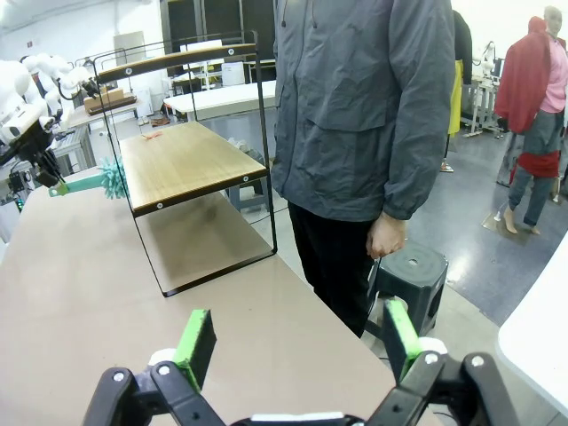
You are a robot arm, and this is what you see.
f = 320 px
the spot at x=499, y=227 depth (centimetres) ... 186.0
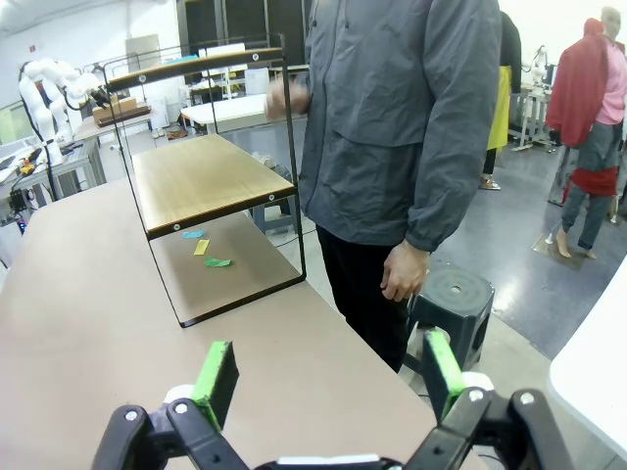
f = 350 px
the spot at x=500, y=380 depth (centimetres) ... 118.0
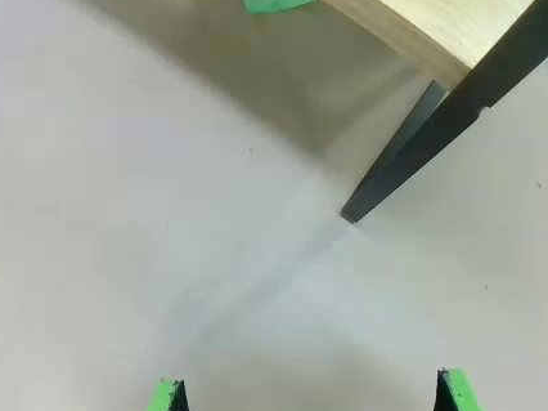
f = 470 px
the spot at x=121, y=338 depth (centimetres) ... 24.1
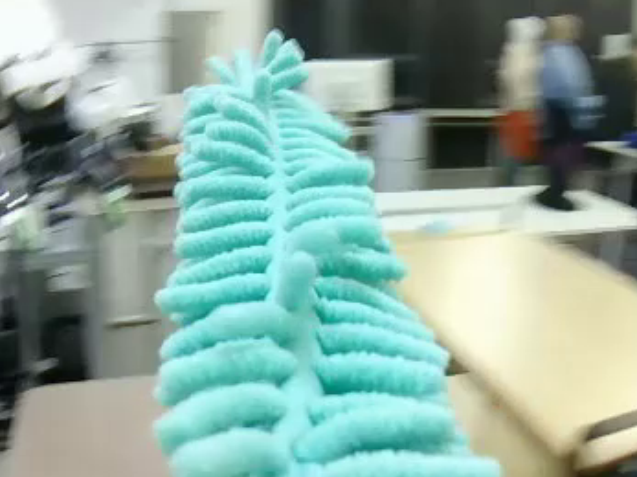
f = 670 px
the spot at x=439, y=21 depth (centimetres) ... 684.7
